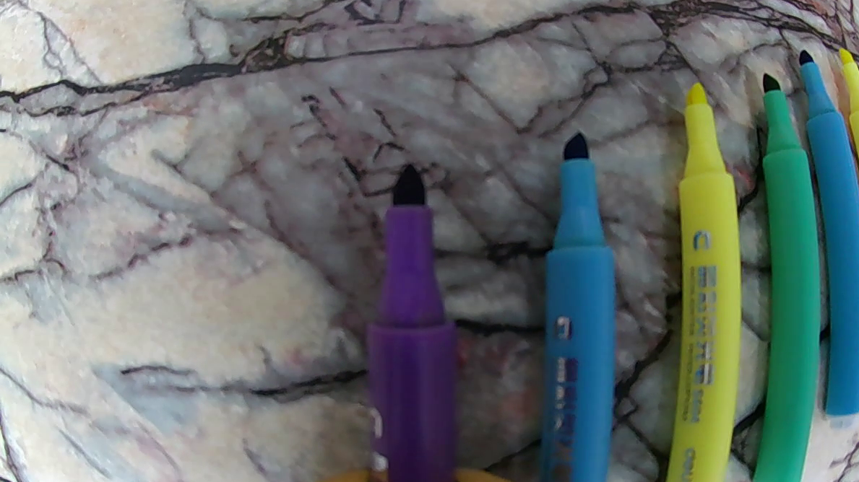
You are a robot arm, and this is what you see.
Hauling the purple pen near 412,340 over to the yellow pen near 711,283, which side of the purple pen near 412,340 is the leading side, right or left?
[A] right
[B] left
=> [A]
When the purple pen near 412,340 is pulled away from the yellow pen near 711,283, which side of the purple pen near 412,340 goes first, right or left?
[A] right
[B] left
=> [B]
